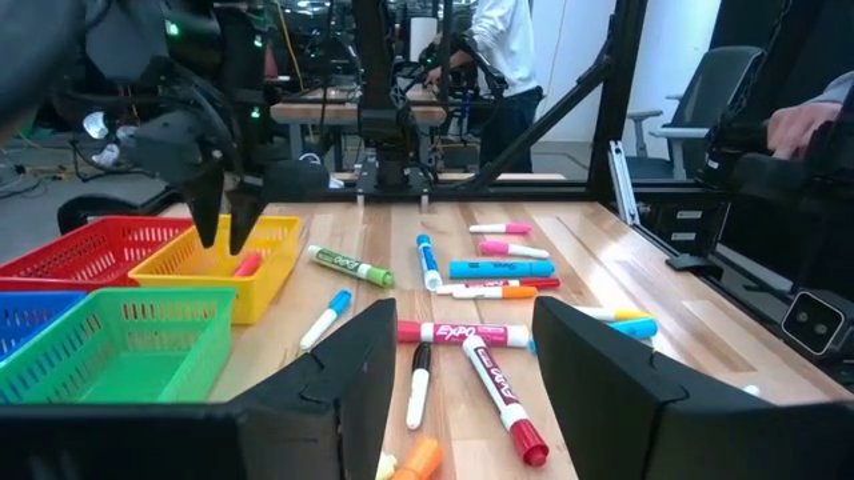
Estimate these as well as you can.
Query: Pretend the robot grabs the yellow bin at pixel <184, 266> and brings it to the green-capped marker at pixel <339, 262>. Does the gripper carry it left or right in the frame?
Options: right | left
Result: right
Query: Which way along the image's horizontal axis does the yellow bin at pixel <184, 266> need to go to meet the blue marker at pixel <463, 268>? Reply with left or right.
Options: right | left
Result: right
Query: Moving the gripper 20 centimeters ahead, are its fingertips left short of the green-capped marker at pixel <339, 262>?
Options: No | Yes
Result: Yes
